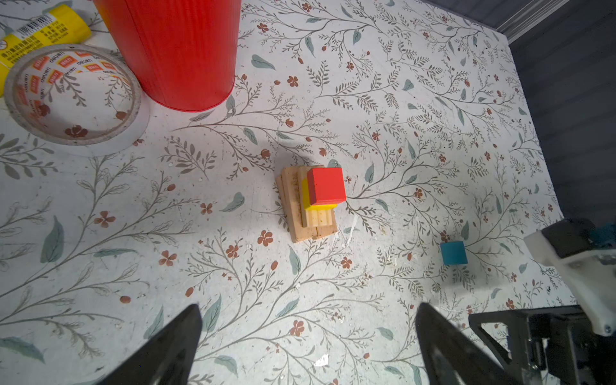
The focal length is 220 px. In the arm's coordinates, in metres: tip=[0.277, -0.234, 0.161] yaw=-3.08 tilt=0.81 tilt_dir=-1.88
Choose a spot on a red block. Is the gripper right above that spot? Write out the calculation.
Red block: pixel (326, 186)
Spot straight below the gripper: (256, 283)
Gap right in the picture: about 0.045 m
Gap up in the picture: about 0.081 m
Picture right, in the arm's axes = (cos(yaw), sin(yaw)) = (cos(-3.08), sin(-3.08)) = (-0.998, -0.062)
Picture up, in the arm's axes = (-sin(yaw), cos(yaw)) = (0.062, -0.998)
Move = gap right * picture right + gap up * picture up = 0.045 * (-0.998, -0.062) + 0.081 * (0.062, -0.998) = (-0.040, -0.084) m
Goal = tip + move = (0.277, -0.234) + (-0.040, -0.084) = (0.237, -0.318) m
Length of the move = sqrt((-0.040)^2 + (-0.084)^2) = 0.093 m
Lined up (within 0.02 m)? 0.093 >= 0.02, so no
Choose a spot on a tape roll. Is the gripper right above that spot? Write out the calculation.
Tape roll: pixel (73, 96)
Spot straight below the gripper: (256, 283)
Gap right in the picture: about -0.182 m
Gap up in the picture: about 0.165 m
Picture right, in the arm's axes = (cos(yaw), sin(yaw)) = (cos(-3.08), sin(-3.08)) = (-0.998, -0.062)
Picture up, in the arm's axes = (-sin(yaw), cos(yaw)) = (0.062, -0.998)
Move = gap right * picture right + gap up * picture up = -0.182 * (-0.998, -0.062) + 0.165 * (0.062, -0.998) = (0.192, -0.153) m
Goal = tip + move = (0.277, -0.234) + (0.192, -0.153) = (0.469, -0.387) m
Length of the move = sqrt(0.192^2 + (-0.153)^2) = 0.246 m
Lined up (within 0.02 m)? 0.246 >= 0.02, so no
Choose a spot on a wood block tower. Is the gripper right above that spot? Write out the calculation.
Wood block tower: pixel (311, 203)
Spot straight below the gripper: (256, 283)
Gap right in the picture: about 0.035 m
Gap up in the picture: about 0.068 m
Picture right, in the arm's axes = (cos(yaw), sin(yaw)) = (cos(-3.08), sin(-3.08)) = (-0.998, -0.062)
Picture up, in the arm's axes = (-sin(yaw), cos(yaw)) = (0.062, -0.998)
Move = gap right * picture right + gap up * picture up = 0.035 * (-0.998, -0.062) + 0.068 * (0.062, -0.998) = (-0.031, -0.070) m
Goal = tip + move = (0.277, -0.234) + (-0.031, -0.070) = (0.246, -0.304) m
Length of the move = sqrt((-0.031)^2 + (-0.070)^2) = 0.077 m
Lined up (within 0.02 m)? 0.077 >= 0.02, so no
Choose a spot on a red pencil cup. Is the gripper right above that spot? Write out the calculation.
Red pencil cup: pixel (176, 50)
Spot straight below the gripper: (256, 283)
Gap right in the picture: about -0.083 m
Gap up in the picture: about 0.170 m
Picture right, in the arm's axes = (cos(yaw), sin(yaw)) = (cos(-3.08), sin(-3.08)) = (-0.998, -0.062)
Picture up, in the arm's axes = (-sin(yaw), cos(yaw)) = (0.062, -0.998)
Move = gap right * picture right + gap up * picture up = -0.083 * (-0.998, -0.062) + 0.170 * (0.062, -0.998) = (0.093, -0.165) m
Goal = tip + move = (0.277, -0.234) + (0.093, -0.165) = (0.370, -0.399) m
Length of the move = sqrt(0.093^2 + (-0.165)^2) = 0.189 m
Lined up (within 0.02 m)? 0.189 >= 0.02, so no
